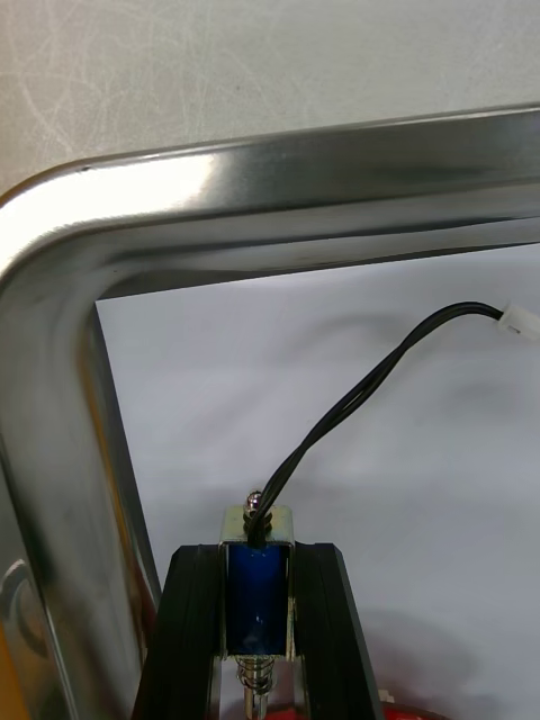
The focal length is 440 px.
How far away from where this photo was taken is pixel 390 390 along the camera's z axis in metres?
0.111

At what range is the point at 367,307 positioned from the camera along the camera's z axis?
10.6cm

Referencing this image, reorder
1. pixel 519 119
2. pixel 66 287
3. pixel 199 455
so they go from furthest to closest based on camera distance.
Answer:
pixel 199 455 → pixel 66 287 → pixel 519 119

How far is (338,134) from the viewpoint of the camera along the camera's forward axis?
70 mm

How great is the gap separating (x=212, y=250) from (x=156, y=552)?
0.084 metres

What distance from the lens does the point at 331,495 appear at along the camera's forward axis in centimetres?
11.7

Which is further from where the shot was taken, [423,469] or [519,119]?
[423,469]

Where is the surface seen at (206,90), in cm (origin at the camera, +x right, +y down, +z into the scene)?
(-1.2, -5.8, 9.8)

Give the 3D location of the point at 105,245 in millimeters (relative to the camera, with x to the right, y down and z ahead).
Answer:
(-29, -20, 83)

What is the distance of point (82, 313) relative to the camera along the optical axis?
101mm

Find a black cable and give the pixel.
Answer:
(370, 385)

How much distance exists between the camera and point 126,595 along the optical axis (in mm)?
119

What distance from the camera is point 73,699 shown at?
0.101 metres

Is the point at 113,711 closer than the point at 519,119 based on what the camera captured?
No

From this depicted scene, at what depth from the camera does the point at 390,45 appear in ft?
0.313

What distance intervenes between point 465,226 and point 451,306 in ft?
0.071

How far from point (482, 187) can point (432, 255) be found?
0.031 m

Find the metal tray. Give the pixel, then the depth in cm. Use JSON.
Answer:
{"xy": [282, 201], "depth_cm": 7.3}

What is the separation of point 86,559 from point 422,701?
11.2cm
